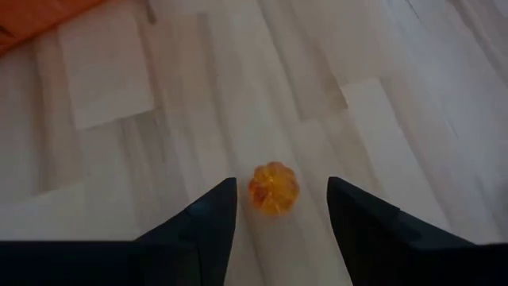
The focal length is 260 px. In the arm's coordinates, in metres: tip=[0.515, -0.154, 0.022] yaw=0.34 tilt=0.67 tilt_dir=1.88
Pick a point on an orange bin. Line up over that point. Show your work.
Orange bin: pixel (28, 16)
Going straight down, the gripper lands at: (281, 189)
Error right in the picture ≈ -0.126 m
Error up in the picture ≈ 0.085 m
Picture right, in the arm's axes = (cos(yaw), sin(yaw)) = (cos(0.34), sin(0.34)) = (0.943, 0.333)
Picture up, in the arm's axes = (-sin(yaw), cos(yaw)) = (-0.333, 0.943)
Move = error right * picture right + error up * picture up = -0.126 * (0.943, 0.333) + 0.085 * (-0.333, 0.943) = (-0.147, 0.038) m
Goal = tip + move = (0.515, -0.154) + (-0.147, 0.038) = (0.368, -0.116) m
Distance to move = sqrt((-0.147)^2 + 0.038^2) = 0.152 m
Lined up to begin with (within 0.02 m)? 0.152 >= 0.02, so no
